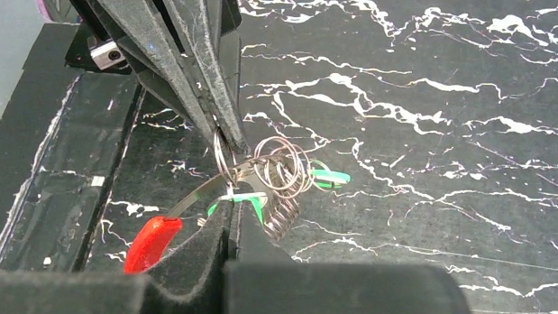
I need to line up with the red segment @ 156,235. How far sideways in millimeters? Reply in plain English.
33 mm left, approximately.
